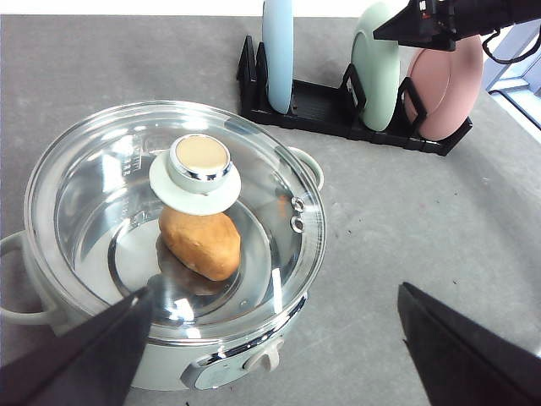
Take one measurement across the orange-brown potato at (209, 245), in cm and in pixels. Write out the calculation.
True size ~ 7.5 cm
Endpoints: (163, 241), (240, 249)
Size in pixels = sqrt((240 - 163)**2 + (249 - 241)**2) = 77 px
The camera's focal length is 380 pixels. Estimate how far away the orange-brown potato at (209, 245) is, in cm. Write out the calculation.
Depth = focal length * true size / size in pixels = 380 * 7.5 / 77 = 37.0 cm
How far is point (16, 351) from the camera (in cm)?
34.3
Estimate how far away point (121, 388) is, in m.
0.103
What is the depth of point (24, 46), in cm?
58.1
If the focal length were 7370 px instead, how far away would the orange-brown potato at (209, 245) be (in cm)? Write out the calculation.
Depth = focal length * true size / size in pixels = 7370 * 7.5 / 77 = 717.9 cm
